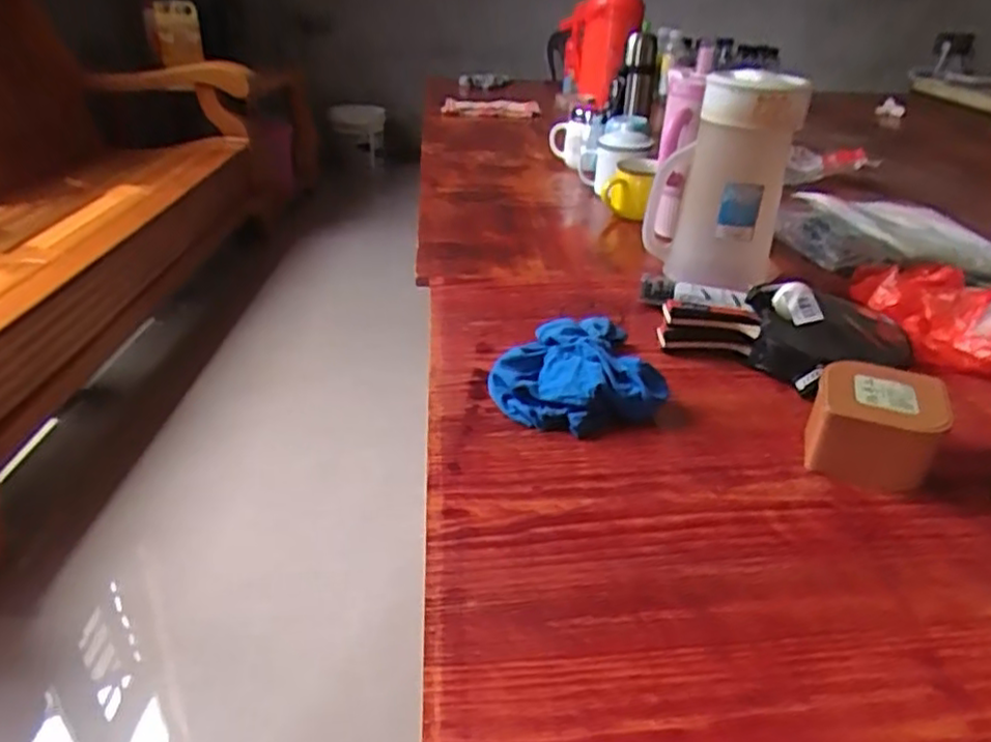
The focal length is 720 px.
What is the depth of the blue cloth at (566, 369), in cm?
70.4
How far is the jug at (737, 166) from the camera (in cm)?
91.2
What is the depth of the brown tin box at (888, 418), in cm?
62.0
